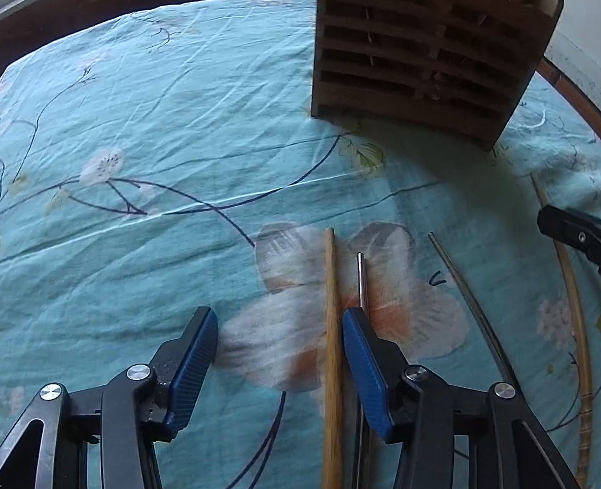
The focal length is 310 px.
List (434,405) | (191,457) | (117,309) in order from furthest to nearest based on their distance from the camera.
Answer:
(117,309) → (191,457) → (434,405)

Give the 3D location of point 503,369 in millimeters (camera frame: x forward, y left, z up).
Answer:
(118, -98, -60)

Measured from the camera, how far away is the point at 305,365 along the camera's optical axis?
0.382ft

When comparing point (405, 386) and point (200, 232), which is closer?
point (405, 386)

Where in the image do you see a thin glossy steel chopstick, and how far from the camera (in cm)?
[470, 297], 13.7 cm

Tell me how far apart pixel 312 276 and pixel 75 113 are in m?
0.223

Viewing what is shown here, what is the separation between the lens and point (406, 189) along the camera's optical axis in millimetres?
167

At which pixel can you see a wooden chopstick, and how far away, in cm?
(331, 358), 11.8 cm

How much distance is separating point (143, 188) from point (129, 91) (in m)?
0.114

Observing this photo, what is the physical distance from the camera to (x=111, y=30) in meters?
0.276

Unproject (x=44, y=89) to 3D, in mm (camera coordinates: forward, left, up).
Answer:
(208, 257, 157)

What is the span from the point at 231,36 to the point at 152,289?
25.9 centimetres

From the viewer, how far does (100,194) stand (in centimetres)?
14.8

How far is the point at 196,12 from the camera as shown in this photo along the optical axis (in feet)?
0.962

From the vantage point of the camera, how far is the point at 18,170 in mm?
153

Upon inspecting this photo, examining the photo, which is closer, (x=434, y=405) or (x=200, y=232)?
(x=434, y=405)

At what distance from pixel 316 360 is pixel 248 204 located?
81 millimetres

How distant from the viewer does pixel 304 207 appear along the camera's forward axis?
0.508 feet

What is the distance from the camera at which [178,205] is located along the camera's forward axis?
0.488 feet
